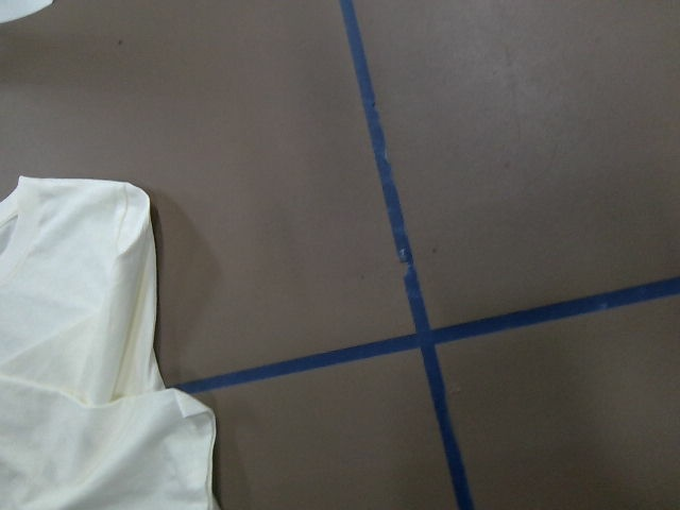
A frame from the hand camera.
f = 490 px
camera range to point (259, 489): 359 millimetres
point (22, 455) minus point (633, 265) depth: 132 millimetres
point (346, 37) distance to camera: 378 millimetres
